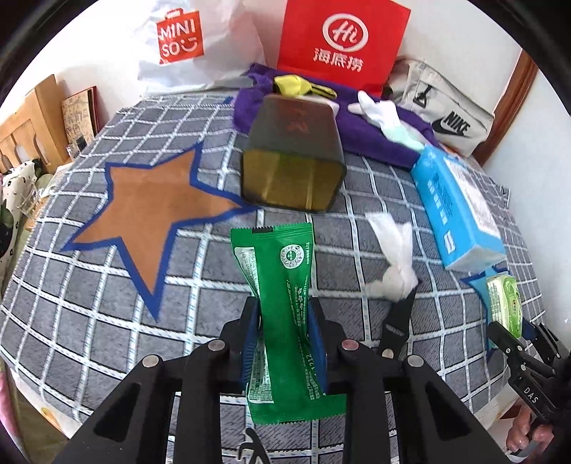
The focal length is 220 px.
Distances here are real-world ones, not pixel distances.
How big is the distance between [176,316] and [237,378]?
9.3cm

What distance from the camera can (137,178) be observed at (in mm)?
185

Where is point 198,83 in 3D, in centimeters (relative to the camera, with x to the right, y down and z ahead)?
(-14.6, -28.9, 28.4)

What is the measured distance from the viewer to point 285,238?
0.380 feet

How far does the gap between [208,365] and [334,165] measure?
5.66 inches

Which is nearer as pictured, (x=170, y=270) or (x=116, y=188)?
(x=170, y=270)

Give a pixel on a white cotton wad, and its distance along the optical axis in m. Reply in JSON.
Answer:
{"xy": [393, 257], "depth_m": 0.179}

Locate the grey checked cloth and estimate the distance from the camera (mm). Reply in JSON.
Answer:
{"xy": [107, 321], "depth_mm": 118}

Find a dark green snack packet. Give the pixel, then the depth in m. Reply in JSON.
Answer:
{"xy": [282, 286], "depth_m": 0.110}

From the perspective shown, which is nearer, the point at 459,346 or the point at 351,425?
the point at 351,425

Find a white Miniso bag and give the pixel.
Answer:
[186,39]

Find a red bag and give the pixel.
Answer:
[343, 39]

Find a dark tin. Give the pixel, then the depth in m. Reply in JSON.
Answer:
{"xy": [296, 157], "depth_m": 0.144}

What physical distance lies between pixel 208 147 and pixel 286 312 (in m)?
0.206

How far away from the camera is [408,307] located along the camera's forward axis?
16.2 centimetres

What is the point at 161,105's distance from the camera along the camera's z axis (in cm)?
26.6

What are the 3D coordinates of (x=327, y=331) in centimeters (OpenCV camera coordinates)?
(1.8, 3.3, 8.3)

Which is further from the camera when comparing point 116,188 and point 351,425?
point 116,188

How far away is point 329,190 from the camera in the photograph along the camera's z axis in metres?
0.170

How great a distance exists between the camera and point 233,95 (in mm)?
303

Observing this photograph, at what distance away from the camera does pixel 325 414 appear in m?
0.078

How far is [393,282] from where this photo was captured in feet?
0.548

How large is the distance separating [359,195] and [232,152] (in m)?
0.144
